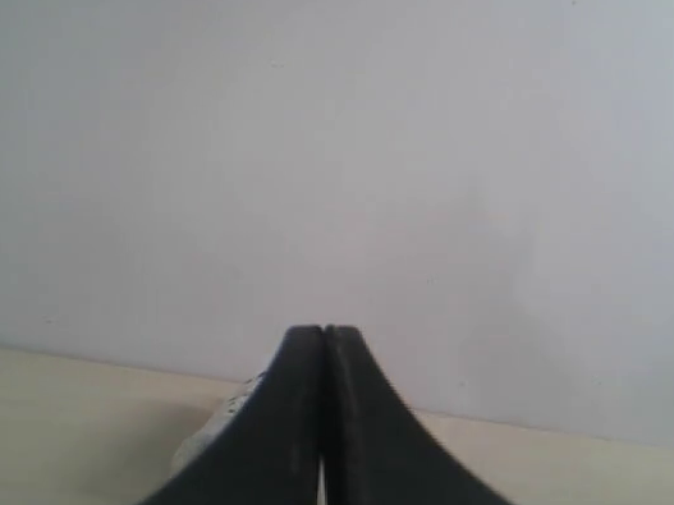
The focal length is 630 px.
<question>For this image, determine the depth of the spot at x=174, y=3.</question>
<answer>about 0.601 m</answer>
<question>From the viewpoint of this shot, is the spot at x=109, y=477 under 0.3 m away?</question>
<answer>nope</answer>
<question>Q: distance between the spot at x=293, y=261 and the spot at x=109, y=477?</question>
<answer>about 0.293 m</answer>
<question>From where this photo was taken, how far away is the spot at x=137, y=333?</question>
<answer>about 0.692 m</answer>
